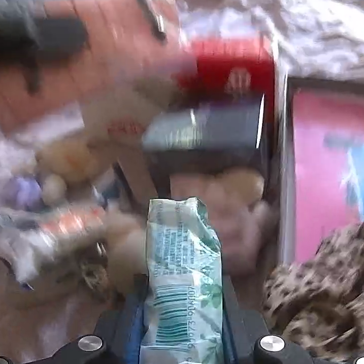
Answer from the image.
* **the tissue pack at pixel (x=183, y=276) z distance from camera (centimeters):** 9.7
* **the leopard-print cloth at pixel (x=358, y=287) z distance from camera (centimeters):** 11.7
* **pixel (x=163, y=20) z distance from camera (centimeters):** 12.9
